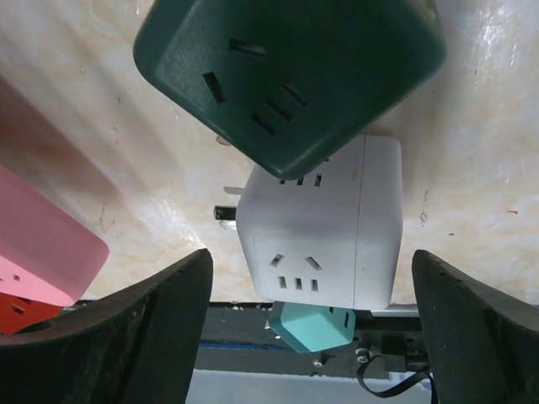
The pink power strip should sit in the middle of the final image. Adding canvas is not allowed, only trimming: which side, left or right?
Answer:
Right
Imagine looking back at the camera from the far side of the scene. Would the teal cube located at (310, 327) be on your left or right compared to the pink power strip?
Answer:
Left
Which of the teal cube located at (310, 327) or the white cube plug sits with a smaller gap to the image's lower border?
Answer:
The teal cube
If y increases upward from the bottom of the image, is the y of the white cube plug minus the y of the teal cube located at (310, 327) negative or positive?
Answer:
Positive
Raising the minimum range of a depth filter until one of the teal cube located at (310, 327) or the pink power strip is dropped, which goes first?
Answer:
The pink power strip
